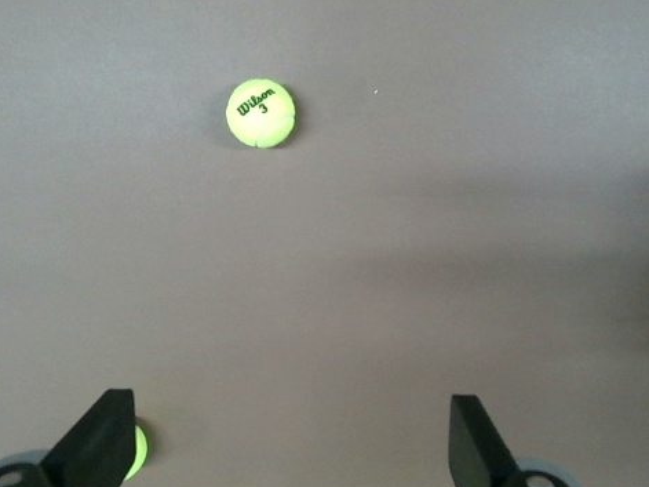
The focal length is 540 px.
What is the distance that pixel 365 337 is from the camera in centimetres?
62.4

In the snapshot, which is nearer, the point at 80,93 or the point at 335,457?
the point at 80,93

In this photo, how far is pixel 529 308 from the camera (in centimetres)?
61.8

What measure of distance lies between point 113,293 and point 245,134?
0.812 feet

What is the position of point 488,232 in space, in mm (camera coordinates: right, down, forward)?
(184, -13, 599)

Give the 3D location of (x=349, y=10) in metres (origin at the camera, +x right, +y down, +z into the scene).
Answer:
(0.026, -0.243, 0.546)

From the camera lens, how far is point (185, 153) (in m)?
0.578

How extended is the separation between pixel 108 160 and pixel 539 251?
0.491 m

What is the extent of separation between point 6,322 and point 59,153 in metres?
0.209

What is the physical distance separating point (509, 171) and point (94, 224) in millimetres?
464

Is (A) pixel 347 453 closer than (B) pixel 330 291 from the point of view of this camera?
No

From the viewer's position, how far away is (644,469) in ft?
2.177

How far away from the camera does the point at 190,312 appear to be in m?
0.617

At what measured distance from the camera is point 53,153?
577 mm

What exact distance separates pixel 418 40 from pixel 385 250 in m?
0.228

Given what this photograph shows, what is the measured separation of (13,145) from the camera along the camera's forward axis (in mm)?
575

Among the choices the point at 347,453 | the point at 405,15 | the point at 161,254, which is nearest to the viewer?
the point at 405,15

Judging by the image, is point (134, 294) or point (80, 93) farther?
point (134, 294)

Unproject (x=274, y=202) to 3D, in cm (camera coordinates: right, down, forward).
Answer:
(-5.5, -4.6, 59.0)

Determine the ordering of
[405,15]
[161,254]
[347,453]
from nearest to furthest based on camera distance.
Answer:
[405,15] < [161,254] < [347,453]

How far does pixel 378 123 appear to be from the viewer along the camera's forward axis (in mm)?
572

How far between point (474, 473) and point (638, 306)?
1.941 ft

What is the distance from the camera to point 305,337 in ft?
2.047
